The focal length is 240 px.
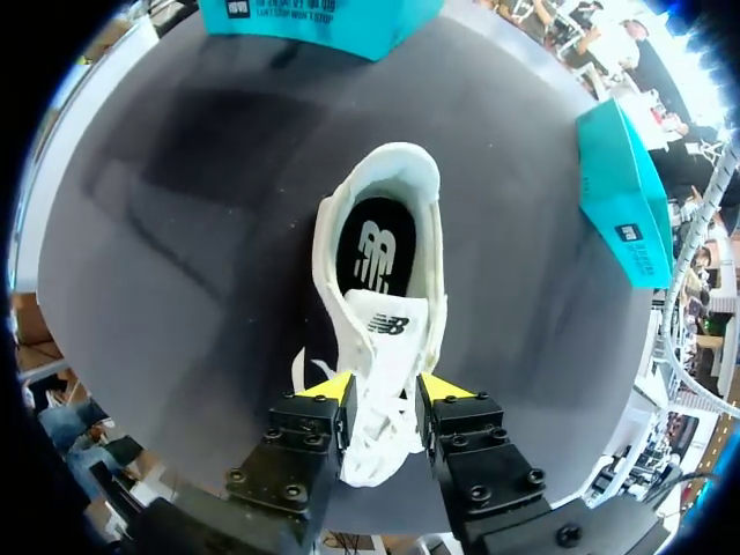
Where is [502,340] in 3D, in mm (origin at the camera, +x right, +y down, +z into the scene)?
(142, 69, 270)

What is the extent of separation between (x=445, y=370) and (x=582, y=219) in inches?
14.35

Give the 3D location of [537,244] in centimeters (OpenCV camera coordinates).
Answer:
(20.7, -5.5, 28.7)

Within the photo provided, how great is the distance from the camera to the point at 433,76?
0.254 m

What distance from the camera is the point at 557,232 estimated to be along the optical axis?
30.1 cm

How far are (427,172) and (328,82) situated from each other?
0.230 meters

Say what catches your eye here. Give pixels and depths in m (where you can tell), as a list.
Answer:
- tongue [386,323]
- shoe [382,427]
- black insole [372,249]: 0.186 m

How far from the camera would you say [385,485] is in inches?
9.14

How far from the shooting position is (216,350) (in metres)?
0.193

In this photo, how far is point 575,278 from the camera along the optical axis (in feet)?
1.021

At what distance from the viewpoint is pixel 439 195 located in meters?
0.251

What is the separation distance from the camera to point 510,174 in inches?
10.97

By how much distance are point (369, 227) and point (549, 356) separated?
320 millimetres

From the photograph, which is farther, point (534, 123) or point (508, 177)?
point (534, 123)

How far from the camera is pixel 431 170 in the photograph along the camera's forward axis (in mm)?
125

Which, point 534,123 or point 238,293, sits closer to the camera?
point 238,293

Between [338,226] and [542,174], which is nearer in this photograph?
[338,226]

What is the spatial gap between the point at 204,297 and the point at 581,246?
537 mm
